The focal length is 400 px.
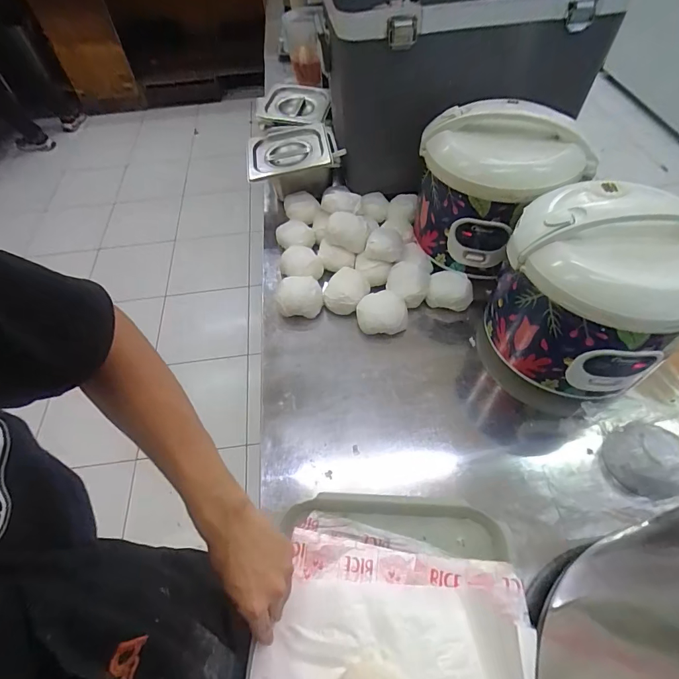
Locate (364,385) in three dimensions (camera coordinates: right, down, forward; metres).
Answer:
(0.040, 0.073, 0.644)

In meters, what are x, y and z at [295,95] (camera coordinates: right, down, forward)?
(-0.104, -0.577, 0.955)

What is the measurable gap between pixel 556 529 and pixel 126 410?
52.3 centimetres

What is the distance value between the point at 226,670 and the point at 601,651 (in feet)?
1.125

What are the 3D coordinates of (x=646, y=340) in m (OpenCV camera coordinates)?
(0.353, 0.001, 0.464)

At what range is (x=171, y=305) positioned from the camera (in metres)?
1.860

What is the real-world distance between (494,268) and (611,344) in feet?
0.830

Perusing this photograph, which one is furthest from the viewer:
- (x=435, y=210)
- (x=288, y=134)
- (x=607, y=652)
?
(x=288, y=134)

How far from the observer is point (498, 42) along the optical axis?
661 millimetres

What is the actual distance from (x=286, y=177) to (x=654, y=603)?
0.822 m

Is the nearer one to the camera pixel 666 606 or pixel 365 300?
pixel 666 606

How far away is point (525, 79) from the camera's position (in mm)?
735

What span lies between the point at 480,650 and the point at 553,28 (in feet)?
2.892

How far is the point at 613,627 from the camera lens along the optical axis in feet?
1.184

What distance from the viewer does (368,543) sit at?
0.507m

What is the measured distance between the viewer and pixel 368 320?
0.691 metres

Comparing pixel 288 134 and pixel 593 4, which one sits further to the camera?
pixel 288 134

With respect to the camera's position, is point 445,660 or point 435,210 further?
point 435,210

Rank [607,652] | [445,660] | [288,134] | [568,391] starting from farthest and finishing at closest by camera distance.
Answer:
1. [288,134]
2. [568,391]
3. [445,660]
4. [607,652]

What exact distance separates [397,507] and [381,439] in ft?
0.333

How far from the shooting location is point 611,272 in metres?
0.475

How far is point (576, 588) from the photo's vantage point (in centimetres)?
42.6

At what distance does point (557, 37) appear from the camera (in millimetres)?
656
